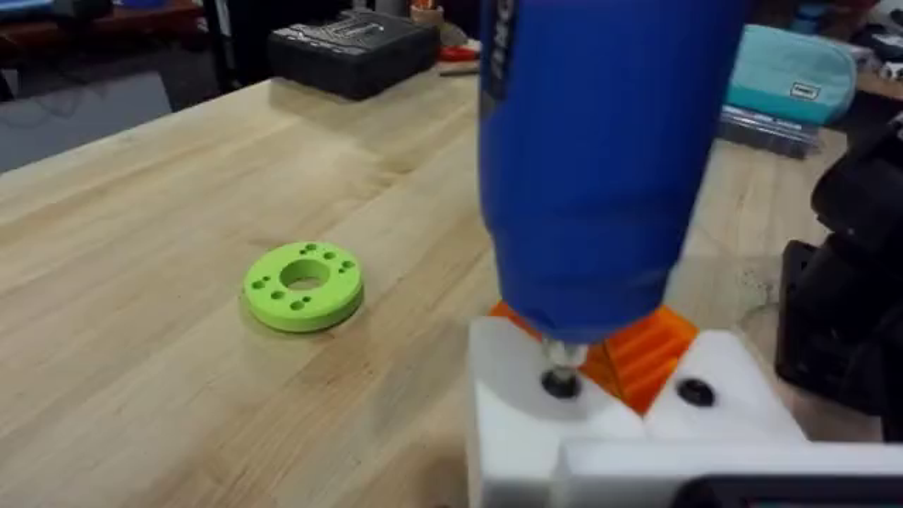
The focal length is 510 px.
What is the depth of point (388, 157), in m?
0.60
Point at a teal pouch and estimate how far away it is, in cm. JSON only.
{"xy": [795, 69], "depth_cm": 68.4}
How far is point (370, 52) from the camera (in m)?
0.71
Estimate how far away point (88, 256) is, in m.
0.43
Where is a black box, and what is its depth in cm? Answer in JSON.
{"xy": [353, 55], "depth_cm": 69.4}
